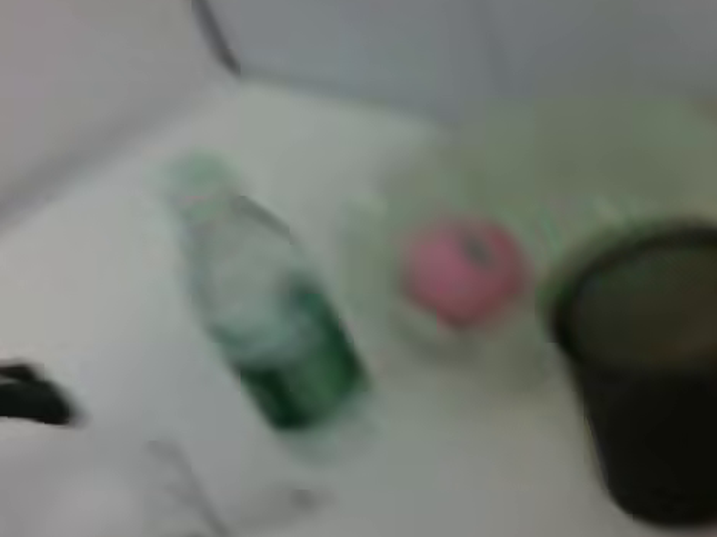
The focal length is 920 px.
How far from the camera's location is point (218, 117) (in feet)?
3.019

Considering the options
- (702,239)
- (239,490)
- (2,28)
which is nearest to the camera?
(702,239)

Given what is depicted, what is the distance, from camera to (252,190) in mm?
763

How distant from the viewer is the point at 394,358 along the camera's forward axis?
52.9 cm

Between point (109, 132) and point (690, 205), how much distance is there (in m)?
0.593

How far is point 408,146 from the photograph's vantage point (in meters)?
0.736

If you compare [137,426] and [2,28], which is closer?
[137,426]

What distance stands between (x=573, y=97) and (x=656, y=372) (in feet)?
1.006

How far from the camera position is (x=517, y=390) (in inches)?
18.70

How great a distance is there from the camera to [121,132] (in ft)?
3.031

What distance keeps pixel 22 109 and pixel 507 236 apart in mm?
541

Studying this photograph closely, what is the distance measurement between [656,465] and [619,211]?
23.7 cm

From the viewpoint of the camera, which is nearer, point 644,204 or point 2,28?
point 644,204

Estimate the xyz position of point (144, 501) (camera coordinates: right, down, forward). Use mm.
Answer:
(-116, 127, 505)

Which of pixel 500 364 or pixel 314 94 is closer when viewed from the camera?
pixel 500 364

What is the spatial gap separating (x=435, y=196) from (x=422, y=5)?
158mm

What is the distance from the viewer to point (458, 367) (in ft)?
1.654

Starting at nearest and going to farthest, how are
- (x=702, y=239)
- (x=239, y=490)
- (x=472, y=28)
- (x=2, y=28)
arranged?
(x=702, y=239) < (x=239, y=490) < (x=472, y=28) < (x=2, y=28)

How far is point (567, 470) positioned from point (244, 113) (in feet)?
1.898

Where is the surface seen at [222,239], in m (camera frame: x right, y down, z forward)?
(-0.059, -0.013, 0.403)

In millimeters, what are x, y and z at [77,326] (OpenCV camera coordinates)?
(-206, 43, 681)

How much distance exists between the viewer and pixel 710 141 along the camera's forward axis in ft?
1.655

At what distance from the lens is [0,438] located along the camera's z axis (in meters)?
0.601
